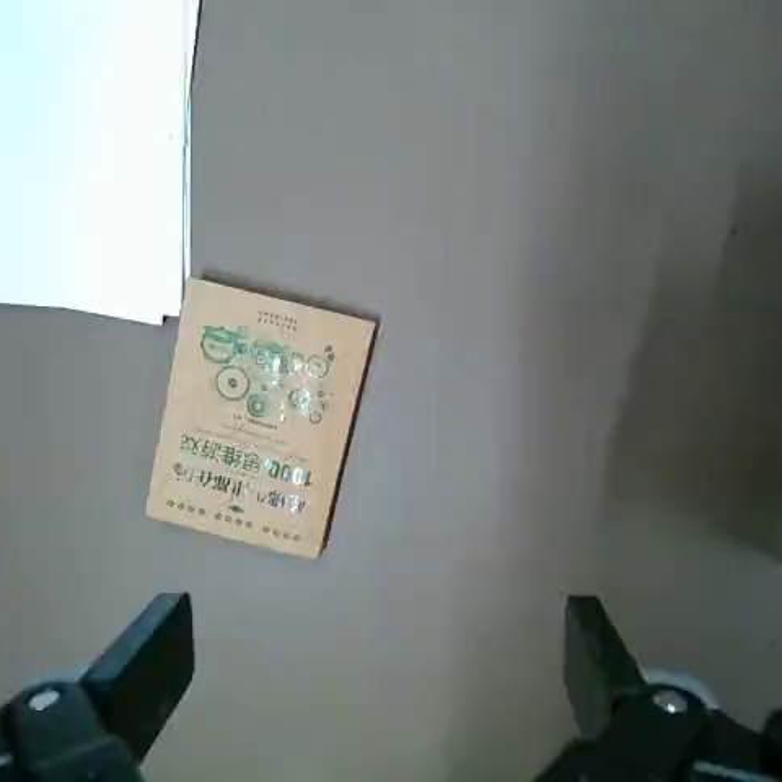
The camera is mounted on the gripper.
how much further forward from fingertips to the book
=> 418 millimeters
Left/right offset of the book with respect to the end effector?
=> left 133 millimeters
